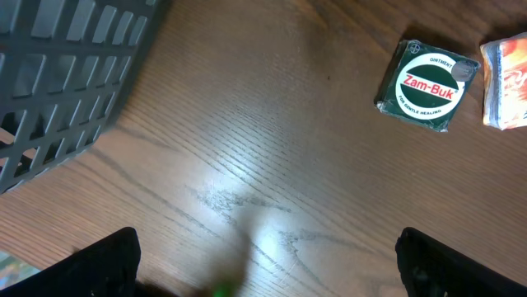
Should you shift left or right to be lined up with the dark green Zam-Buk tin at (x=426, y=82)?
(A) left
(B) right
B
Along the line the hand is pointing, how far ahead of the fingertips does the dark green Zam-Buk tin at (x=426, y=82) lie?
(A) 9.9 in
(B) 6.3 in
B
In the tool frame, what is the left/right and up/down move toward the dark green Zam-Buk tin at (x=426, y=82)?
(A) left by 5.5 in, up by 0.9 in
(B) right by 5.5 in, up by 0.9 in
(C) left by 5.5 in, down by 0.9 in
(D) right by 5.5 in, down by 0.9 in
B
